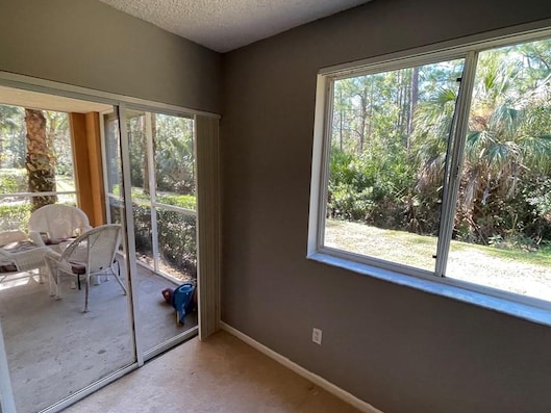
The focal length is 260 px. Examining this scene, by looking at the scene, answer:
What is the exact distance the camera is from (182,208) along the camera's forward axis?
8.37ft

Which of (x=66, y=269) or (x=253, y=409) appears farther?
(x=66, y=269)

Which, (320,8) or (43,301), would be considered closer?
(320,8)

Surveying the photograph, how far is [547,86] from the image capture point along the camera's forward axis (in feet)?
3.72

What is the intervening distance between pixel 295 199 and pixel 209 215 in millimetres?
840

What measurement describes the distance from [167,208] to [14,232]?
1.15 metres

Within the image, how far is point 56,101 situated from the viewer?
5.20ft

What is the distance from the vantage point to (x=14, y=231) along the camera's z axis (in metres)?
1.71

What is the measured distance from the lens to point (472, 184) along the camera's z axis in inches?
51.9

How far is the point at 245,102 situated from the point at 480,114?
1.51 metres

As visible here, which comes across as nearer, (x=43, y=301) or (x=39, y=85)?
(x=39, y=85)

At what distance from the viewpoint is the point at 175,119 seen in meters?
2.16

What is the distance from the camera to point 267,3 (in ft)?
4.85

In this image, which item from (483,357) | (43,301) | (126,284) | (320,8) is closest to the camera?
(483,357)

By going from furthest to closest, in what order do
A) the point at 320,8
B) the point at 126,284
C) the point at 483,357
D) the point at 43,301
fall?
1. the point at 43,301
2. the point at 126,284
3. the point at 320,8
4. the point at 483,357

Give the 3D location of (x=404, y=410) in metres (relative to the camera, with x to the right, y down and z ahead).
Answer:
(0.76, 1.21, 1.51)

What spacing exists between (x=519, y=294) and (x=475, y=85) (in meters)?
1.05

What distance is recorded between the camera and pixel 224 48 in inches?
81.5

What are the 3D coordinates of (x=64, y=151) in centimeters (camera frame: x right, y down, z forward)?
(-152, -40, 186)

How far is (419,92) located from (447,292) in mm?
1100

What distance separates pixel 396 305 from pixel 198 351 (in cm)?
164

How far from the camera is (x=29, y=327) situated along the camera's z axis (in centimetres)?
211

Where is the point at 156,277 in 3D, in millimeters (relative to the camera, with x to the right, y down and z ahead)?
(-1355, 813, 2927)
